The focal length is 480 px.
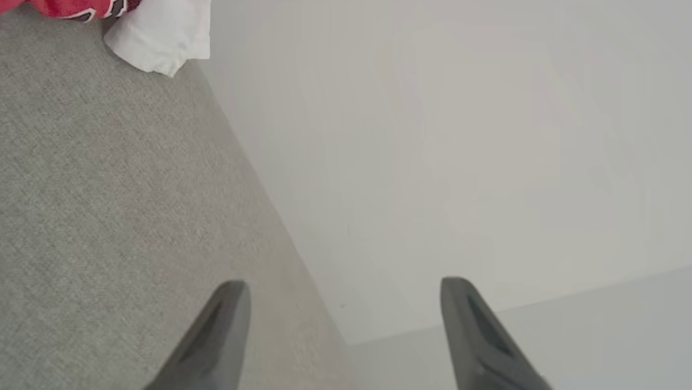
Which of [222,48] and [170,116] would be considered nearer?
[170,116]

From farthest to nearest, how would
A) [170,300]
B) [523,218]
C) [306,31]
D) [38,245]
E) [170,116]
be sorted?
[523,218] > [306,31] > [170,116] > [170,300] > [38,245]

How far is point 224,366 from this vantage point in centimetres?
8.3

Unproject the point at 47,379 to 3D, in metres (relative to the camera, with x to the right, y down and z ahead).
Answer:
(-0.107, 0.066, 0.169)

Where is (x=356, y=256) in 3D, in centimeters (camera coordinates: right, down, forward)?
(1.7, 9.7, 76.8)

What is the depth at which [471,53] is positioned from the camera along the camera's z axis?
1.888 feet

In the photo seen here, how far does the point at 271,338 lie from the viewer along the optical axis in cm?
33.7

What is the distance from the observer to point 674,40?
1.817 ft

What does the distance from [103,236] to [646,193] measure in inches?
27.31

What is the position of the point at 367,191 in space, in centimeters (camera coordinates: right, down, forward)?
(3.2, -0.6, 69.5)

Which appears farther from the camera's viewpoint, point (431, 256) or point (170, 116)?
point (431, 256)

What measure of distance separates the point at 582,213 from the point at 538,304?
0.192 meters

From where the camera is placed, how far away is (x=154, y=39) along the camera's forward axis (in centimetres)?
26.4

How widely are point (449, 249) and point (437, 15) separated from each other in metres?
0.354

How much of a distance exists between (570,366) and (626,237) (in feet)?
0.976

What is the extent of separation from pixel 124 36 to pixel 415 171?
472mm

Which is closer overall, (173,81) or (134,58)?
(134,58)

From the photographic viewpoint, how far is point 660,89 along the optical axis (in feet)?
1.921

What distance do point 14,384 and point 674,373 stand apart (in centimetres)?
105.0

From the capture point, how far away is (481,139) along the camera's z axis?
63.7 cm

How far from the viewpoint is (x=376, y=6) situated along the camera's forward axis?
54.9 cm

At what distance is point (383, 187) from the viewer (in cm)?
68.9

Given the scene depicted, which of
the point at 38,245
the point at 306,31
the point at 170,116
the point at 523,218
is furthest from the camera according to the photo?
the point at 523,218
